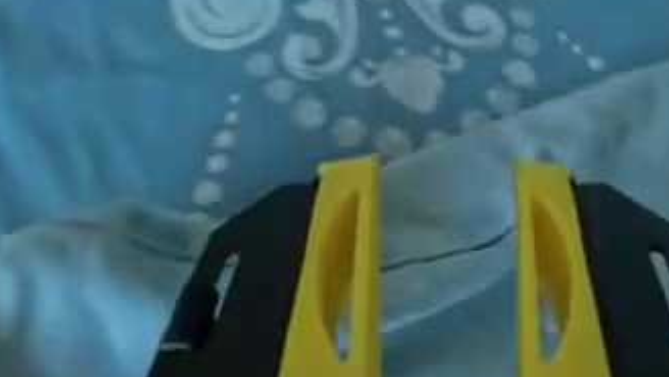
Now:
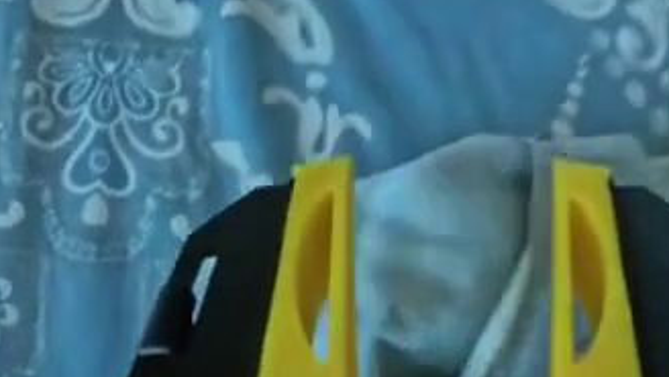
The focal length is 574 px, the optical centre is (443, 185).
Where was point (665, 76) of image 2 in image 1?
[357, 73]
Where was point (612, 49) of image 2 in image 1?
[277, 70]
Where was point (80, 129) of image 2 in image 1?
out of view
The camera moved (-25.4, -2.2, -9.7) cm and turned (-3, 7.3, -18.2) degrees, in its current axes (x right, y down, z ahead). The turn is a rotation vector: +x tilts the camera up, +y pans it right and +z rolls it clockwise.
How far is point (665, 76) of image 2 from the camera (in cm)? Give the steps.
Match in image 1: (357, 73)
Lens distortion: too large to triangulate
Depth ≈ 44.8 cm
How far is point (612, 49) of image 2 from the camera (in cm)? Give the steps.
Match in image 1: (277, 70)
Lens distortion: too large to triangulate
Depth ≈ 43.6 cm
